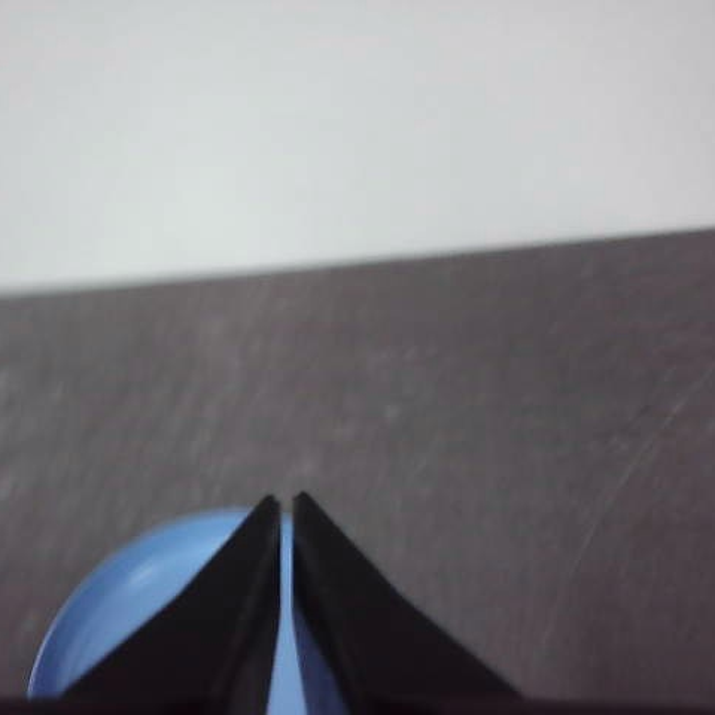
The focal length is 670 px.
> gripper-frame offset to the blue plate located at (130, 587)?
left 0.100 metres, down 0.228 metres, forward 0.250 metres
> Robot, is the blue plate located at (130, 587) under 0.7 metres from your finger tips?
yep
